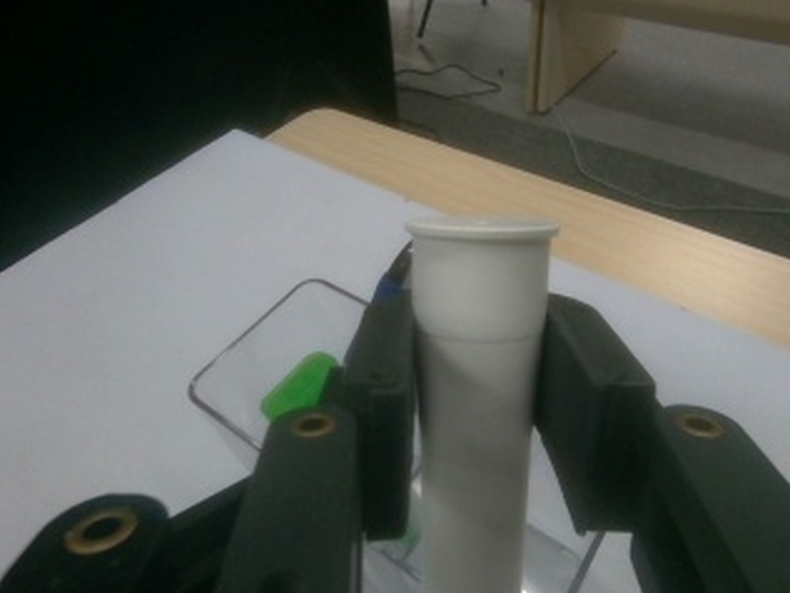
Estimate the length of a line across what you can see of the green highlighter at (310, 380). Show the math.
Actual size ≈ 2.3 cm
Opposite edges: (271, 420), (332, 358)
Size in pixels = sqrt((332 - 271)^2 + (420 - 358)^2) = 87 px
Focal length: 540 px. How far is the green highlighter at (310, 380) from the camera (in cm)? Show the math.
Distance = focal length * actual size / size in pixels = 540 * 2.3 / 87 = 14.3 cm
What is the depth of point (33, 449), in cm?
27.9
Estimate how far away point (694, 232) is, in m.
0.378
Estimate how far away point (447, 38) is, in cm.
221.4
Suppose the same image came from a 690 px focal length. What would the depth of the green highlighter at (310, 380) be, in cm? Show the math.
Distance = focal length * actual size / size in pixels = 690 * 2.3 / 87 = 18.2 cm
